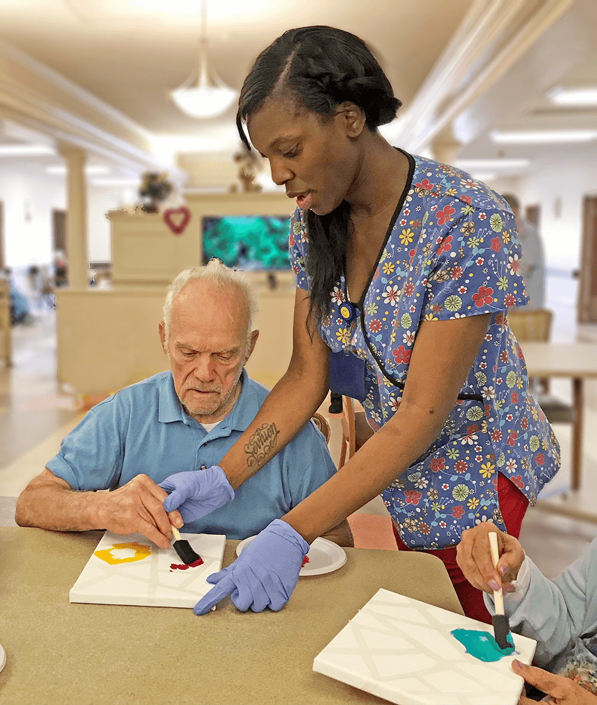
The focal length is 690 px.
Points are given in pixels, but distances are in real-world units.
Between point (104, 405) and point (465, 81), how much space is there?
18.8 feet

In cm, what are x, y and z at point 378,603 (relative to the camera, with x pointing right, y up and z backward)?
(11, -34, -92)

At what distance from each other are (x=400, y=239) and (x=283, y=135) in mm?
265

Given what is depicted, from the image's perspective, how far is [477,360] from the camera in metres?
1.17

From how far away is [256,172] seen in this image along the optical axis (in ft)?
39.6

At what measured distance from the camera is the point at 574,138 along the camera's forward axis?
9.73 metres

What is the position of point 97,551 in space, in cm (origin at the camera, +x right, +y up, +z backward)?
(-31, -31, -107)

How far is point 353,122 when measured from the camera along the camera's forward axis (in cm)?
107

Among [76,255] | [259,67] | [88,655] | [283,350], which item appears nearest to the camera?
[88,655]

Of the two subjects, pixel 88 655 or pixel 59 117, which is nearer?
pixel 88 655

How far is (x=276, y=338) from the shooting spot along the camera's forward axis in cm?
540

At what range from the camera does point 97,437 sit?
1.35m

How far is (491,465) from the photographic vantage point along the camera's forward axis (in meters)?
1.23

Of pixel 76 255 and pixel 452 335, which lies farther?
pixel 76 255

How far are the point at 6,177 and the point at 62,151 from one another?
5.62 m

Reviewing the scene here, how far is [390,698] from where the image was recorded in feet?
2.41

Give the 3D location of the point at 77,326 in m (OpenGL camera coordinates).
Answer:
(-1.85, 0.21, -5.79)

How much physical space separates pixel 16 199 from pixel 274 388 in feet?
46.7

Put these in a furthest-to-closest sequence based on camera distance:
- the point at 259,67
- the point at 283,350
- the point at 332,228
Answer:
the point at 283,350, the point at 332,228, the point at 259,67

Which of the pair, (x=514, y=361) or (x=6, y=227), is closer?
(x=514, y=361)

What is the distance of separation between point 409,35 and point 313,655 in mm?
6245

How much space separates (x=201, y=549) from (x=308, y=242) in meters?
0.59

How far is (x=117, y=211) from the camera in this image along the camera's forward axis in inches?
248
